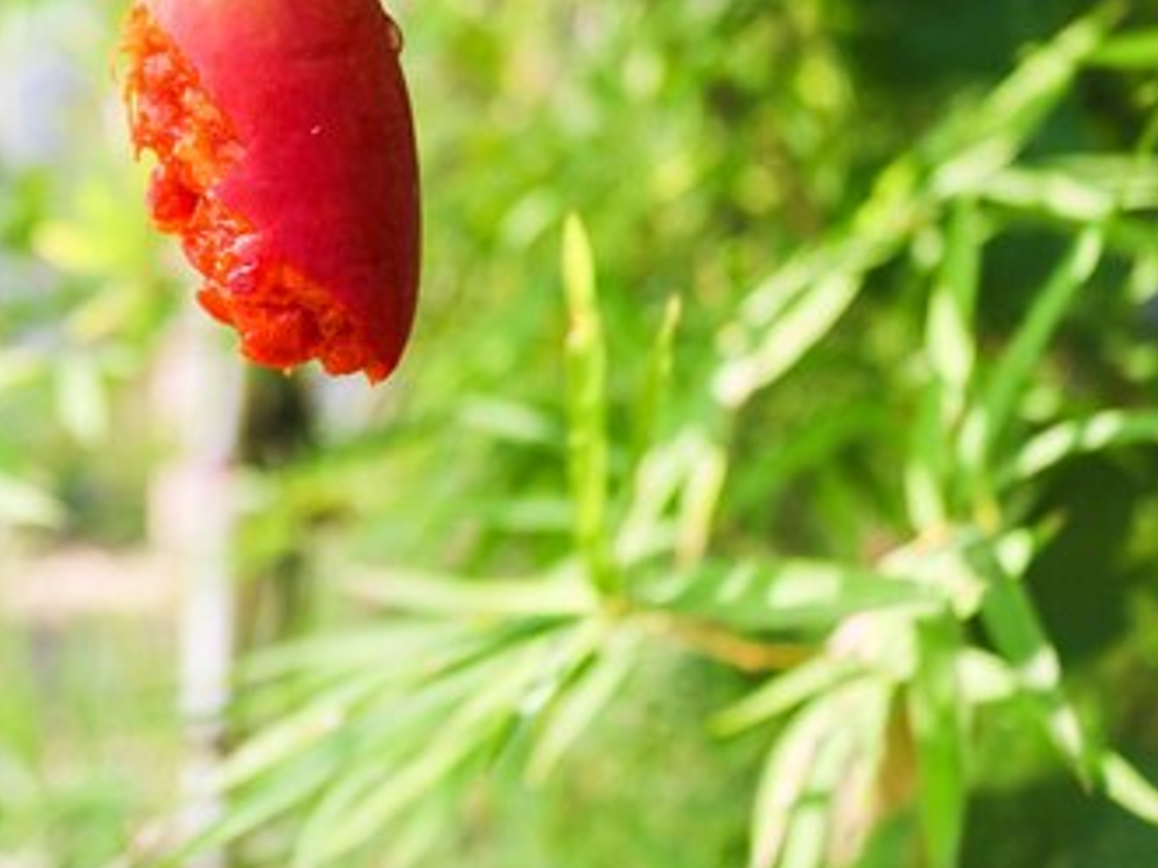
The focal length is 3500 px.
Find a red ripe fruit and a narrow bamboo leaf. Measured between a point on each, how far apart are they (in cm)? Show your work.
Red ripe fruit: pixel (278, 134), depth ≈ 37.6 cm
Narrow bamboo leaf: pixel (585, 400), depth ≈ 53.7 cm
Offset in the image plane ≈ 6.6 cm
Depth offset = 53.7 - 37.6 = 16.1 cm
Total distance = √(offset in the image plane² + depth offset²) = √(6.6² + 16.1²) = 17.4 cm
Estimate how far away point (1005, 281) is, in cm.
67.2
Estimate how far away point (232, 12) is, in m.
0.37
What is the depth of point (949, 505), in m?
0.56
